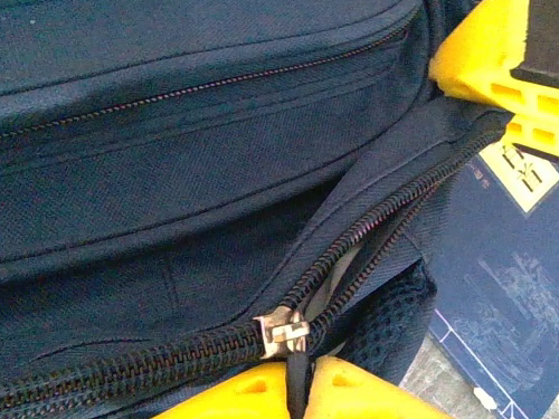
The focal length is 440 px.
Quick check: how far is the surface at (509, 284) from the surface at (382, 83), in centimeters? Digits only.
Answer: 12.9
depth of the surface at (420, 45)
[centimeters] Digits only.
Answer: 17.9
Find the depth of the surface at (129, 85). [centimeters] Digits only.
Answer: 13.0
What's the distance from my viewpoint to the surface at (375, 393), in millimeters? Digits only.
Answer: 73
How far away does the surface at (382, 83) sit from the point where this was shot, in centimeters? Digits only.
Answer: 17.3
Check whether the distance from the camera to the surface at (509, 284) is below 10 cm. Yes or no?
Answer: no
